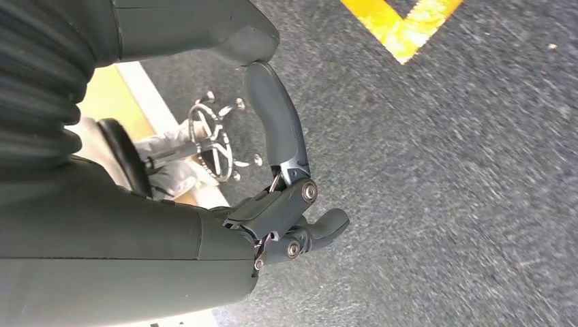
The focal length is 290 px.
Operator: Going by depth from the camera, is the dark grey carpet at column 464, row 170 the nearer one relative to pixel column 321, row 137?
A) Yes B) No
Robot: A
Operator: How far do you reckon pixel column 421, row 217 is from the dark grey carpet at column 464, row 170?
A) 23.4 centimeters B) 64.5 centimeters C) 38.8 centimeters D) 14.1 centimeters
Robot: D
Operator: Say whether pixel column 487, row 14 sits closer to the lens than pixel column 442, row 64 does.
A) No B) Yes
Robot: B
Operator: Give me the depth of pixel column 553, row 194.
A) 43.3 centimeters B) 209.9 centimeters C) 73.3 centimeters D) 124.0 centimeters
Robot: A
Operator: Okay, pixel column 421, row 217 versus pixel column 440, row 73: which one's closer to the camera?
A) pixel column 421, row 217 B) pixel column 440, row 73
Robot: B
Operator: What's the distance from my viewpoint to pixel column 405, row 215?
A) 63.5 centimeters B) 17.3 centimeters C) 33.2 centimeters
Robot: A
